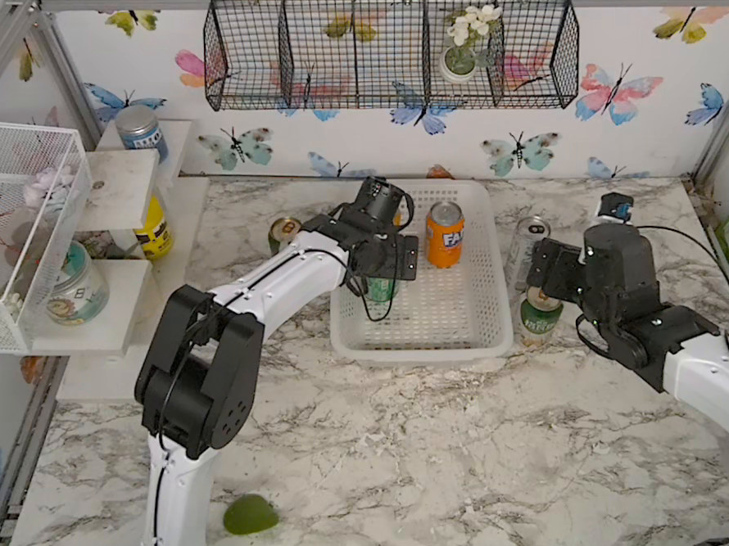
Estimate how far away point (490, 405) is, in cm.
93.7
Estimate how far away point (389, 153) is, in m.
1.209
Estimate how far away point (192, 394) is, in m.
0.538
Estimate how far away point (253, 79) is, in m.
1.024
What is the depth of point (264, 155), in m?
1.225
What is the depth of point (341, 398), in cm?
94.0
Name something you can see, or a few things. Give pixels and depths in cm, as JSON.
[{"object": "white flower vase", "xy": [472, 32], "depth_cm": 90.9}, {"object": "white stepped shelf unit", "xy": [169, 178], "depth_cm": 102.1}, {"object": "green lime fruit", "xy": [255, 510], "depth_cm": 82.1}]
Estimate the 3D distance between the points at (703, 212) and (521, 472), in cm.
66.0
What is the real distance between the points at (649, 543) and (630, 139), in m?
0.702
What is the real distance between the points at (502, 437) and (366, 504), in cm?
21.8
